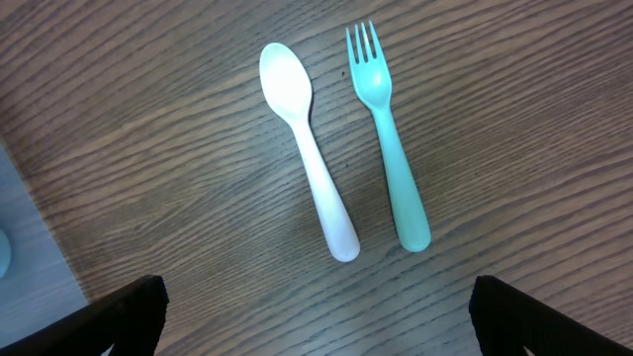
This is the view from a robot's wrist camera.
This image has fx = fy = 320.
Determine the left-right offset of the teal fork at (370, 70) from the fingertips. [meters] Just the number. Positive means right. +0.037
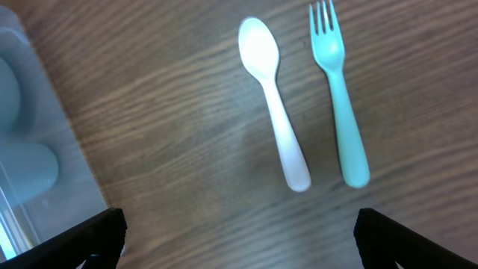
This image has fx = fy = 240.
Determine the left-right offset of the teal fork from the fingertips. [meters] Just the number. Positive means right. +0.074
